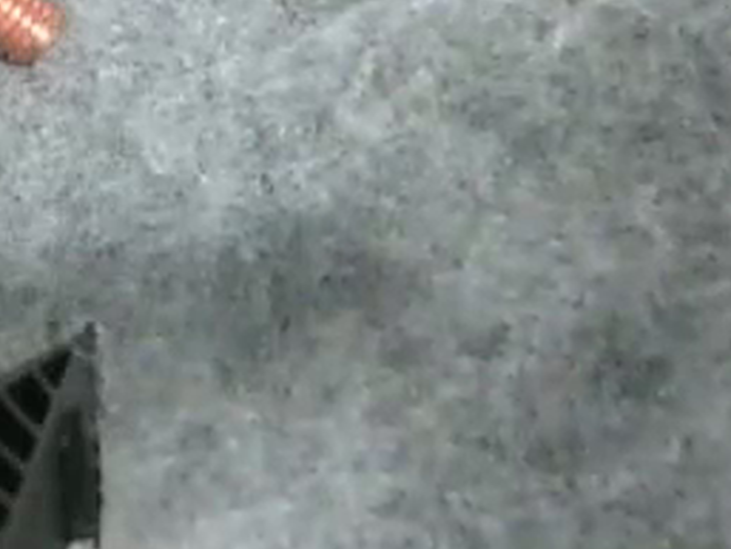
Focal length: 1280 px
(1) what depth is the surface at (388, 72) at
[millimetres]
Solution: Approximately 177 mm.
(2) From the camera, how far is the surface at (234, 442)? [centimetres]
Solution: Approximately 15.5 cm.
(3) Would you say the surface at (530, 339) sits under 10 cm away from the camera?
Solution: No.
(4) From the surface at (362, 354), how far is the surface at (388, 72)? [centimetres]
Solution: Approximately 4.0 cm.
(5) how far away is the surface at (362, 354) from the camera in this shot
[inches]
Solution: Approximately 6.5 in.
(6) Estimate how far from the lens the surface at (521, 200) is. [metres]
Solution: Approximately 0.180 m.
